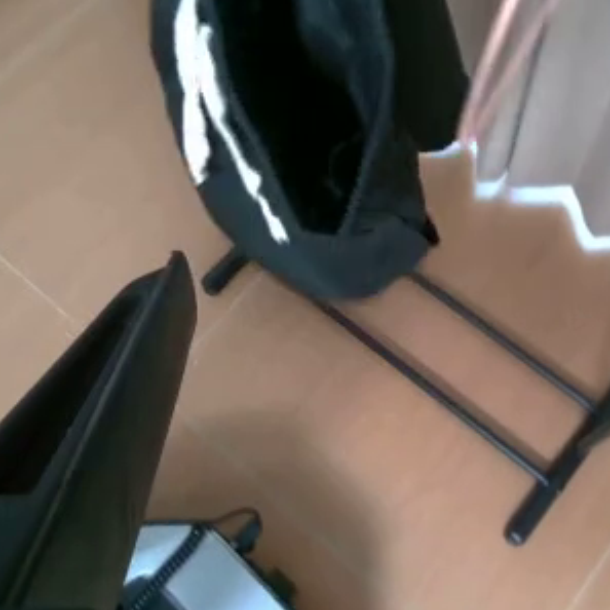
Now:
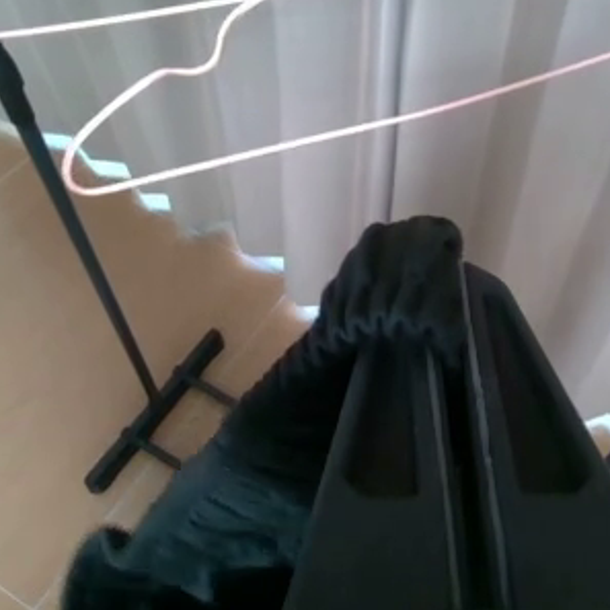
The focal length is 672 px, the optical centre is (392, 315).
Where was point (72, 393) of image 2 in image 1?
[192, 197]
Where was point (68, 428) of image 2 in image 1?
[187, 230]
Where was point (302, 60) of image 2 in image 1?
out of view
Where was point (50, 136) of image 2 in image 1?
out of view
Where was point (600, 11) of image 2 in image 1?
out of view
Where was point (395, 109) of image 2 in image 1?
out of view
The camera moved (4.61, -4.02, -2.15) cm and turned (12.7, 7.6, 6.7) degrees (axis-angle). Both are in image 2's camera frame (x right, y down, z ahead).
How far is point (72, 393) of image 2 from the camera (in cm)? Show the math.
Match in image 1: (192, 197)
Lens distortion: small
Corrected for the turn = (192, 197) rotated by (-12.7, -7.6, -6.7) degrees = (89, 375)
Disparity in y = 375 - 393 = -18 px
Pixels from centre = 375 - 315 = 60 px
Depth = (focal length * move down - pixels from centre * move ahead) / disparity = (672 * (-4.02) - 60 * (-2.15)) / (-18) = (-2701.44 - (-129)) / (-18) = -2572.44 / (-18) = 142.9 cm
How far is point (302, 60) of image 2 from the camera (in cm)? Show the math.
Match in image 1: out of view, so can't triangulate
Depth ~ 100.0 cm
